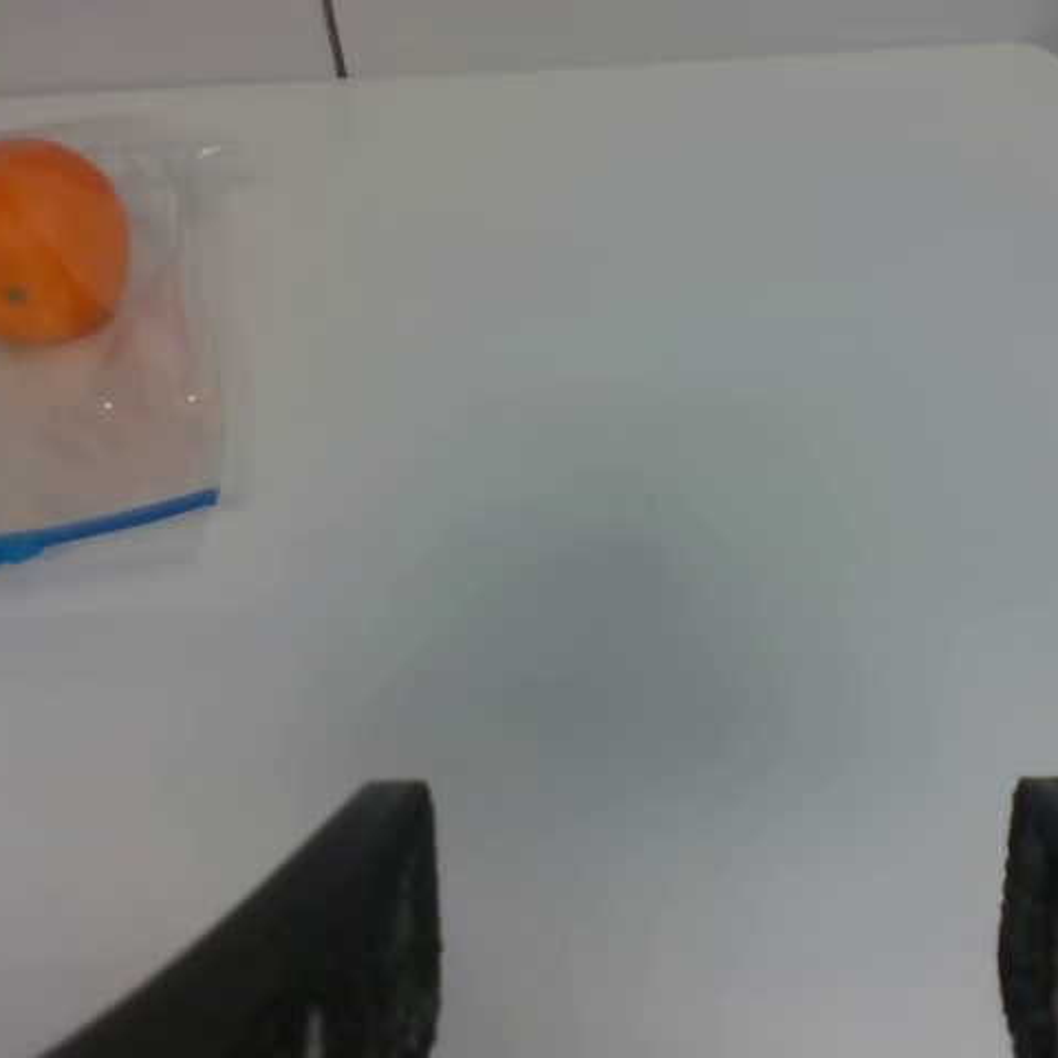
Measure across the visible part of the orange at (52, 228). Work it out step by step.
True size: about 7.6 cm
Edge pixels: (52, 142), (52, 342)
Size in the image = 342 - 142 = 200 px
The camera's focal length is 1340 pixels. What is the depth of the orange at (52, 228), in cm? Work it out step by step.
Distance from the camera = focal length * true size / size in the image = 1340 * 7.6 / 200 = 50.9 cm
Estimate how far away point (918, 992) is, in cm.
35.9
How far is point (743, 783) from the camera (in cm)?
39.8
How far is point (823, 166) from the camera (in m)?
0.603
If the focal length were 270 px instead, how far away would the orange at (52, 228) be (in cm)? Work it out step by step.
Distance from the camera = focal length * true size / size in the image = 270 * 7.6 / 200 = 10.3 cm
